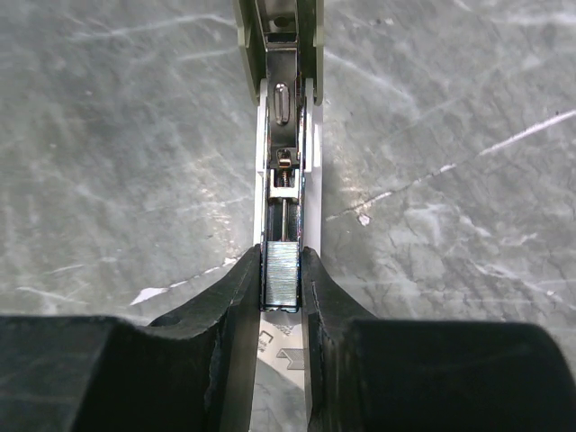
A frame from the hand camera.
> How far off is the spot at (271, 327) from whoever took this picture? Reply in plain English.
7 inches from the camera.
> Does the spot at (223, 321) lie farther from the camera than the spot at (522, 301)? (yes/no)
No
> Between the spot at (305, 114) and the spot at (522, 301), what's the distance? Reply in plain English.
roughly 6 inches
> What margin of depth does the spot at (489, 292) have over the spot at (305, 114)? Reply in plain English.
About 2 inches further away.
